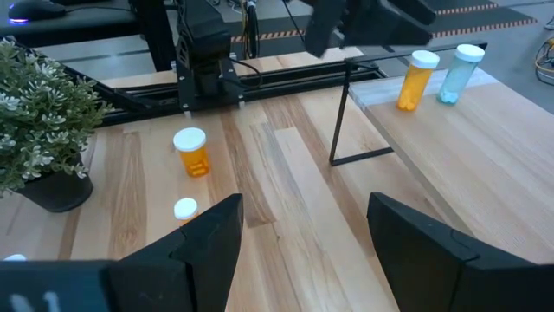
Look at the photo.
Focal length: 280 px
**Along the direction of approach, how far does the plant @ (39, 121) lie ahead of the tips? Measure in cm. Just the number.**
19

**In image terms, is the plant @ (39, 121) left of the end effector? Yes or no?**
Yes

